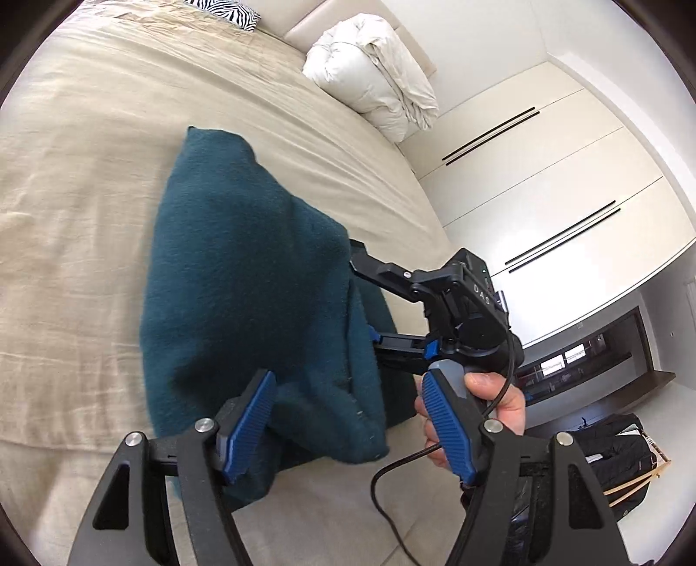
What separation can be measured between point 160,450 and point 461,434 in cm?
9.9

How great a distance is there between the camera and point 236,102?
332 mm

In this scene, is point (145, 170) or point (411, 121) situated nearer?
point (145, 170)

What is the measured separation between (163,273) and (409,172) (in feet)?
4.11

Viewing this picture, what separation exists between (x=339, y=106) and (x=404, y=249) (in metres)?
0.71

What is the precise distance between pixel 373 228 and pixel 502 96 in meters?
2.08

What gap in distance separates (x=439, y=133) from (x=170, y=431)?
2299 millimetres

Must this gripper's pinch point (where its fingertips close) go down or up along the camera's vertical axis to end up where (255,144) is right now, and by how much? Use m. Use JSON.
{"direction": "up", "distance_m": 0.259}

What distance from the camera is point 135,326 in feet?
0.43

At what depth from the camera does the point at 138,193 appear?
0.517 feet

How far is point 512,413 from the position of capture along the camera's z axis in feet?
0.59

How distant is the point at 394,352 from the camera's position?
0.26 metres

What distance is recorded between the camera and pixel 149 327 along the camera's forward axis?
0.12 metres

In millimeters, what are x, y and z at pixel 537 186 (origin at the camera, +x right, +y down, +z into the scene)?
(1211, -729, 1278)

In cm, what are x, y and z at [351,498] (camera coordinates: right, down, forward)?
(0.2, 18.6, 19.9)

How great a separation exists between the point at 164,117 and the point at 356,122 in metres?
0.86

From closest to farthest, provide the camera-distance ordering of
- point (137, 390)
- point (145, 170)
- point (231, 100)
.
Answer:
point (137, 390) → point (145, 170) → point (231, 100)

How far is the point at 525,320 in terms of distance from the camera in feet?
4.41

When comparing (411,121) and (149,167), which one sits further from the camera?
(411,121)

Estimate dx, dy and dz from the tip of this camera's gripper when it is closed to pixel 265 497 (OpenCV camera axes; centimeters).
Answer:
(-6.1, 10.9, 1.7)

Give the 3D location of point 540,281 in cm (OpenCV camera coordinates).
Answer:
(114.0, -11.2, 129.4)

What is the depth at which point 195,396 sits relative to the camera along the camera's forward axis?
0.403 ft

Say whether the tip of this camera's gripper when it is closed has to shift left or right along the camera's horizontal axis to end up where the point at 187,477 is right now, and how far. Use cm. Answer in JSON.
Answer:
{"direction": "left", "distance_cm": 4.2}

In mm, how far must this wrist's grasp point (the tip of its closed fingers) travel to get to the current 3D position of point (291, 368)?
75

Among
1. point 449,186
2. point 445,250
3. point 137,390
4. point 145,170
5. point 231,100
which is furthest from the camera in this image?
point 449,186

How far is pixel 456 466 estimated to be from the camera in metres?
0.07

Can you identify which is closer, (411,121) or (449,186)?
(411,121)
